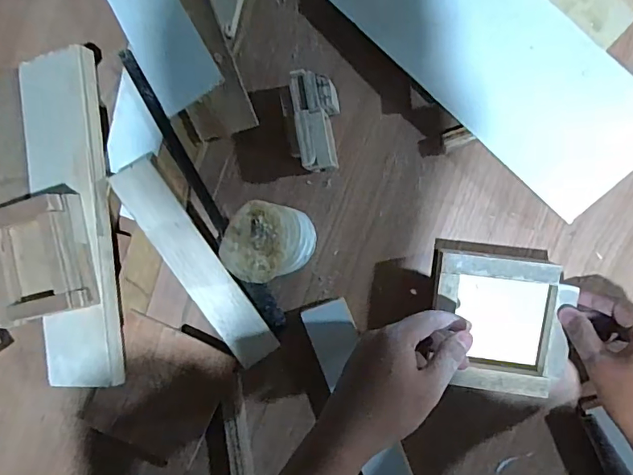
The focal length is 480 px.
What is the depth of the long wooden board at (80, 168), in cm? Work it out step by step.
Edges: (54, 51), (89, 387)
True size ~ 33.1 cm
Size in the image = sqrt((89 - 54)**2 + (387 - 51)**2) = 338 px
Distance from the camera = focal length * true size / size in the image = 480 * 33.1 / 338 = 47.0 cm
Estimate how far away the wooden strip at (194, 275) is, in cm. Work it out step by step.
Edges: (125, 167), (261, 360)
True size ~ 22.7 cm
Size in the image = sqrt((261 - 125)**2 + (360 - 167)**2) = 236 px
Distance from the camera = focal length * true size / size in the image = 480 * 22.7 / 236 = 46.2 cm
